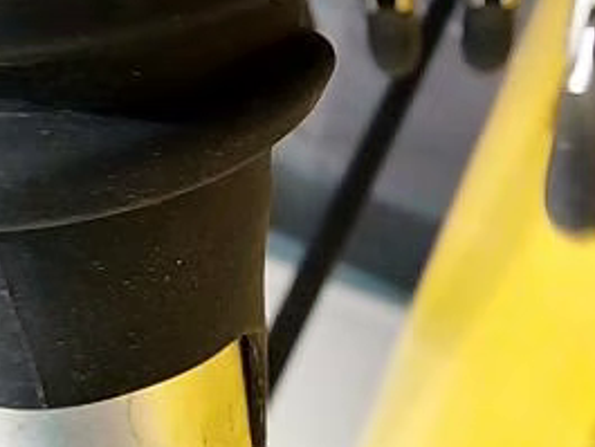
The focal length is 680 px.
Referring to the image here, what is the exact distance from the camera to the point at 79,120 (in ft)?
0.188

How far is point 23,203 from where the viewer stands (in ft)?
0.190

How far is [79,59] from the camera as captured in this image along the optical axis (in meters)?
0.055

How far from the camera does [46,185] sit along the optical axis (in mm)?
57

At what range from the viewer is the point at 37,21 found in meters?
0.049

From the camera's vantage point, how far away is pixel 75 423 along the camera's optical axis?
7.9 cm

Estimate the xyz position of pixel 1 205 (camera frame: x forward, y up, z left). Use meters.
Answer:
(0.058, 0.002, 0.023)

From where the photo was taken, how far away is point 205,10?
0.176 ft

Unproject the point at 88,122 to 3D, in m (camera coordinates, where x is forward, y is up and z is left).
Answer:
(0.058, 0.008, 0.017)

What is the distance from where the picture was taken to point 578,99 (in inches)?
5.35

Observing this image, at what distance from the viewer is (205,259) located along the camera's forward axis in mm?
73

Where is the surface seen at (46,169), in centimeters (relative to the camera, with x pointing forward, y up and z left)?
(5.7, 0.5, 2.0)
